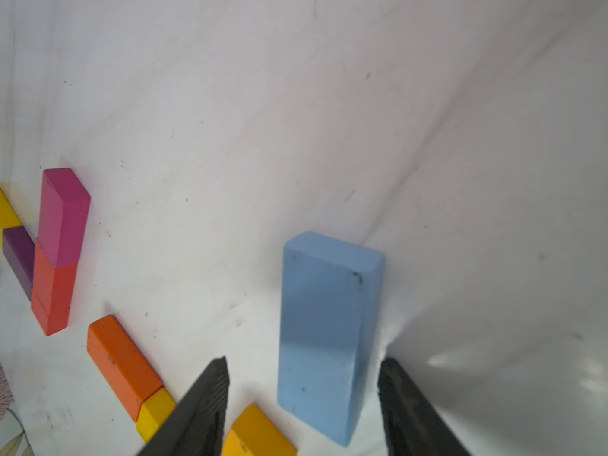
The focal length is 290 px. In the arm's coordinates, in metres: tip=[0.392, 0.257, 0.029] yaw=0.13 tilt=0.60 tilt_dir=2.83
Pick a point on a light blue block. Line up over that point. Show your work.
Light blue block: pixel (326, 334)
Going straight down, the gripper lands at: (302, 379)
Error right in the picture ≈ 0.009 m
Error up in the picture ≈ 0.019 m
Picture right, in the arm's axes = (cos(yaw), sin(yaw)) = (cos(0.13), sin(0.13)) = (0.992, 0.130)
Picture up, in the arm's axes = (-sin(yaw), cos(yaw)) = (-0.130, 0.992)
Move = error right × picture right + error up × picture up = 0.009 × (0.992, 0.130) + 0.019 × (-0.130, 0.992) = (0.006, 0.020) m
Target = tip + move = (0.392, 0.257) + (0.006, 0.020) = (0.398, 0.277) m
Distance to move = √(0.006² + 0.020²) = 0.021 m
Lined up before the move (within 0.02 m)? 0.021 ≥ 0.02, so no
